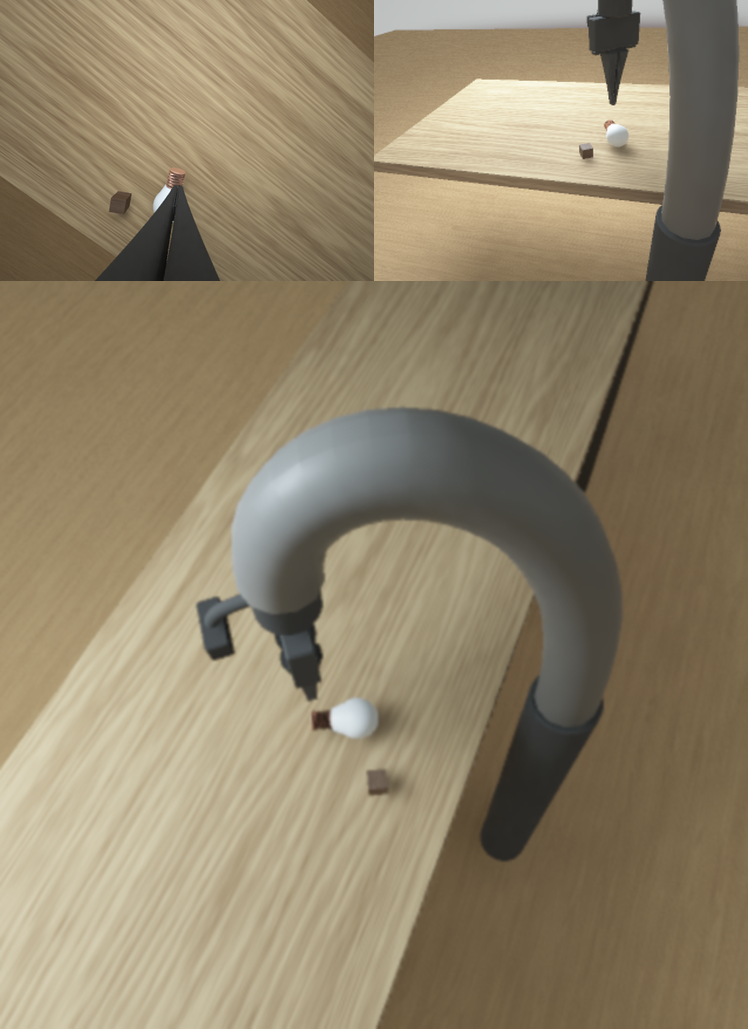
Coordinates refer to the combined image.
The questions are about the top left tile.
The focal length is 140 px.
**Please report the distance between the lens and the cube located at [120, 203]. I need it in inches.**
Roughly 8.4 in

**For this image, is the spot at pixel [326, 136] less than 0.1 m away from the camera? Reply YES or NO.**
NO

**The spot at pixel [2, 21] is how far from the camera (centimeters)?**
Roughly 21.3 cm

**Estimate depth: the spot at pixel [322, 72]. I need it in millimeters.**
Roughly 228 mm

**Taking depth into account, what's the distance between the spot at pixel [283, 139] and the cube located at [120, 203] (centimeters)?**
Roughly 28.2 cm

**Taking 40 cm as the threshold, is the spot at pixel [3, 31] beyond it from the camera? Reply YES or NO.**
NO

